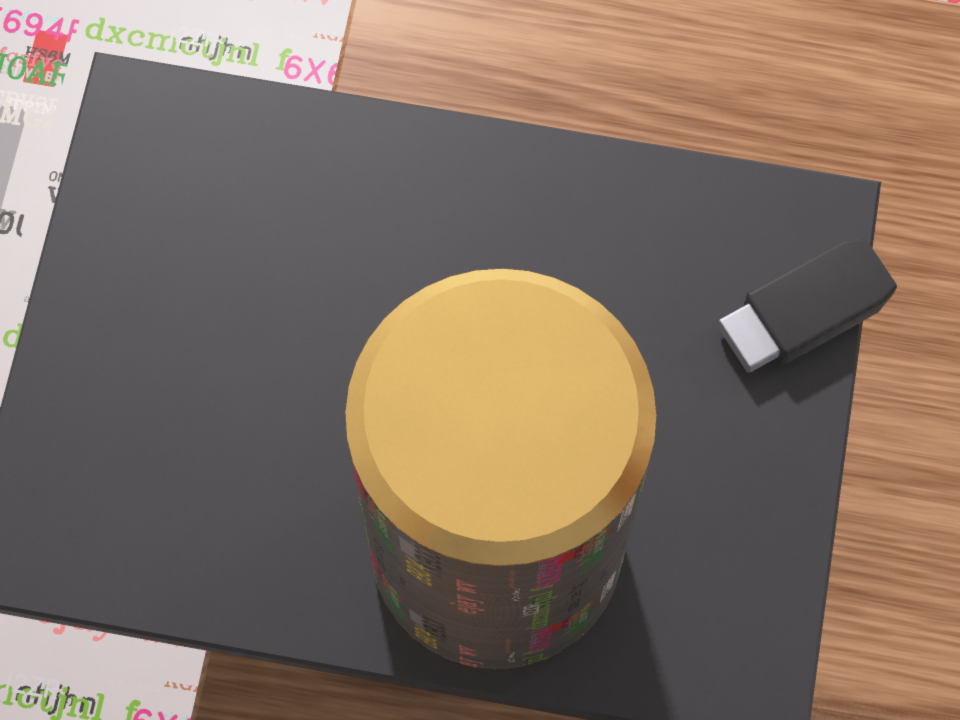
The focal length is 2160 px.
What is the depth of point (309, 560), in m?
0.570
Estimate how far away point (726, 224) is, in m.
0.601
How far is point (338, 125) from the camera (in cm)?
61.1
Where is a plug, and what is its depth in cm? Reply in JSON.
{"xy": [808, 305], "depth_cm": 58.3}
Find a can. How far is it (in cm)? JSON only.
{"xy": [499, 462], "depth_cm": 45.2}
